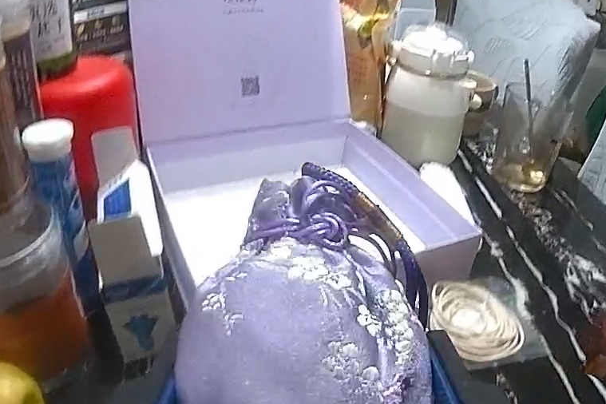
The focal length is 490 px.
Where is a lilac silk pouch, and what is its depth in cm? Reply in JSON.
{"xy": [303, 353], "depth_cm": 9.0}
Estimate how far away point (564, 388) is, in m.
0.31
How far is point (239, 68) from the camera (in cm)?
46.6
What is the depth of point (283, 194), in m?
0.14
